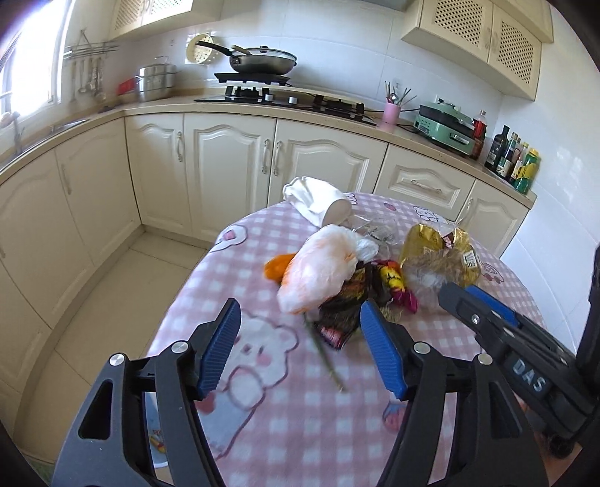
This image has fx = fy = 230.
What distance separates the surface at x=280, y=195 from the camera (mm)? 932 millimeters
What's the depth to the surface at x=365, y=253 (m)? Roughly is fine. 0.22 meters
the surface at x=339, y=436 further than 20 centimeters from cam nope
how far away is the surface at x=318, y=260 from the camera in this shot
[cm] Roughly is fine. 17 centimeters
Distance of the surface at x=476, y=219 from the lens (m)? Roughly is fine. 0.81 meters
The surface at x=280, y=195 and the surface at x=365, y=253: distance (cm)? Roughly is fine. 76 centimeters
